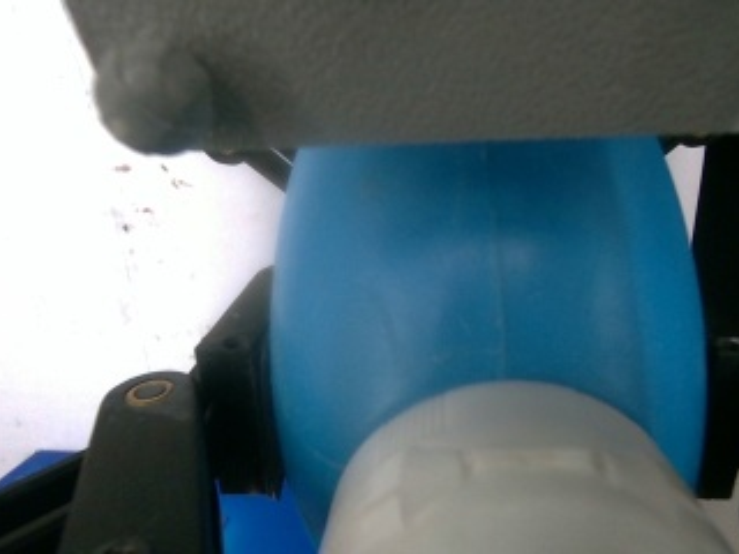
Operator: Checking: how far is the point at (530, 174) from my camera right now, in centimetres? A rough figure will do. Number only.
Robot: 7
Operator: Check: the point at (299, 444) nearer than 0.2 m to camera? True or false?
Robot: True.
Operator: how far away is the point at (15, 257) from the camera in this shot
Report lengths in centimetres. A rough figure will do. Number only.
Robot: 30
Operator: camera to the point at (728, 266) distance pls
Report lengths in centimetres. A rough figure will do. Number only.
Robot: 34
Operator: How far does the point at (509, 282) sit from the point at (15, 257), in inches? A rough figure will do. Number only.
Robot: 13
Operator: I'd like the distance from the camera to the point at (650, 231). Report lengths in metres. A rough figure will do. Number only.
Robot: 0.07
